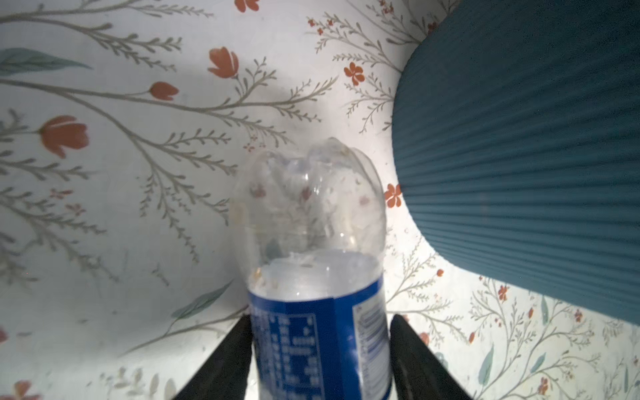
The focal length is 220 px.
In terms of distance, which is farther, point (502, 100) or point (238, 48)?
point (238, 48)

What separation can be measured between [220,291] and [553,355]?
32.2 centimetres

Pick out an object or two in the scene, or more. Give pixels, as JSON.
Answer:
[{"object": "bottle", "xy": [312, 225]}]

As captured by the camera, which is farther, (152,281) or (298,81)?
(298,81)

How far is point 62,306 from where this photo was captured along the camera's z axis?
91mm

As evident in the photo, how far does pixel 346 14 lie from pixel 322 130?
78 mm

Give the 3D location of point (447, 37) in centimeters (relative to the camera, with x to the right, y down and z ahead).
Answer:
(7.4, -8.8, 13.0)

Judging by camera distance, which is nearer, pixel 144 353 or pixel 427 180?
pixel 144 353

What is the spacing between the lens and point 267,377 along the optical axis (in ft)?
0.250

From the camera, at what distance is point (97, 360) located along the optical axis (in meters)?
0.094

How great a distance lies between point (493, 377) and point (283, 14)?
0.984 feet

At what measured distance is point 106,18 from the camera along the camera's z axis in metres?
0.100

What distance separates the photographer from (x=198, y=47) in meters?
0.114

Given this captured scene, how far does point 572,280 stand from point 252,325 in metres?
0.135

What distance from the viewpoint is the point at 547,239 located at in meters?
0.092

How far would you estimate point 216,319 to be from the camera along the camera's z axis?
112mm

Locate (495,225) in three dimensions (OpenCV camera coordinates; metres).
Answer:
(0.085, 0.012, 0.108)

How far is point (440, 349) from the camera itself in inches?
6.60
